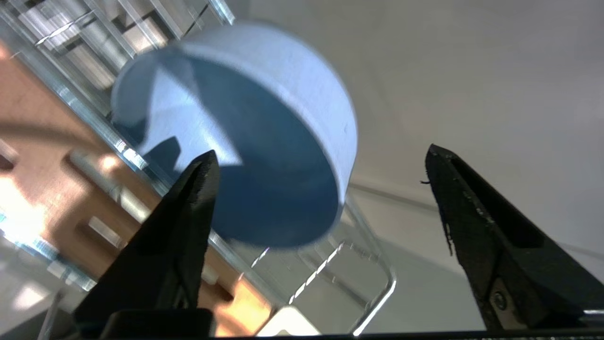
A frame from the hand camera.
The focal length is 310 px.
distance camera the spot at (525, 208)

The spot at (525, 208) has a depth from the camera of 243 millimeters.

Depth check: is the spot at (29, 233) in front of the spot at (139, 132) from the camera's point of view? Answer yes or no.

Yes

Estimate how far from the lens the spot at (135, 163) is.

From the look of it, the spot at (135, 163) is 138 millimeters from the camera.

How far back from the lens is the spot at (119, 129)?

From where the picture was taken, the spot at (119, 129) is about 136 millimeters away.

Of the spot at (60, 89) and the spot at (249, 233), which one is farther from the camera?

Measured from the camera, the farther of the spot at (249, 233) and the spot at (60, 89) is the spot at (249, 233).

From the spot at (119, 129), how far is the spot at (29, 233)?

The distance of the spot at (119, 129) from the spot at (29, 233) is about 55 millimeters.

